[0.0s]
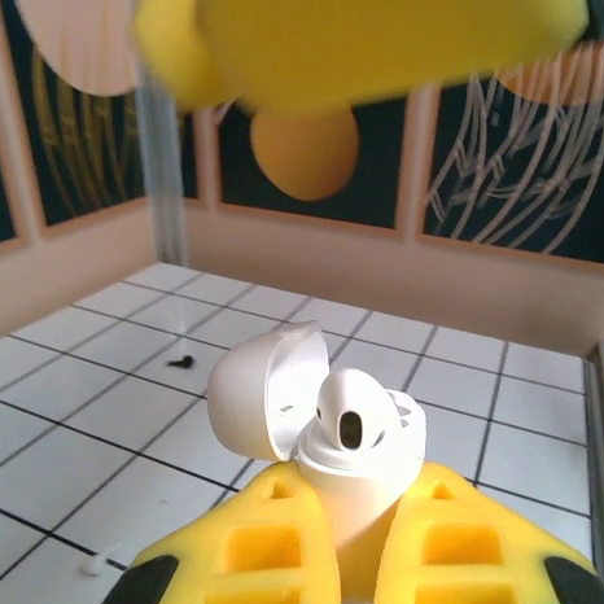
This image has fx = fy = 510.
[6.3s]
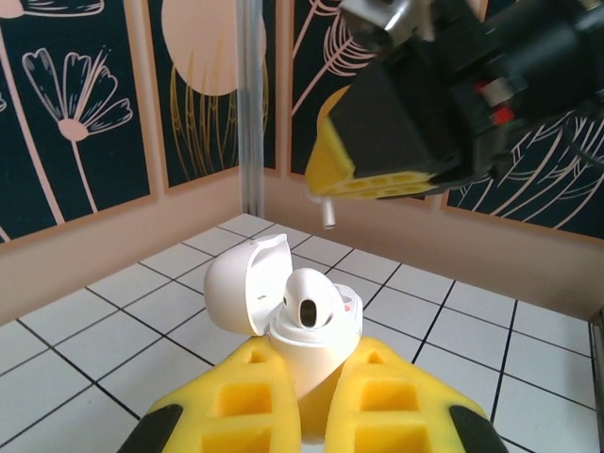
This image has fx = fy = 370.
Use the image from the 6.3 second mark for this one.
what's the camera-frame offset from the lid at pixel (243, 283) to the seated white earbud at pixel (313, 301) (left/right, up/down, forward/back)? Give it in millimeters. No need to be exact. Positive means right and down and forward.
(+15, +4, +0)

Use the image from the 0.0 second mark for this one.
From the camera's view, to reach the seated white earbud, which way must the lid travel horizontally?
right

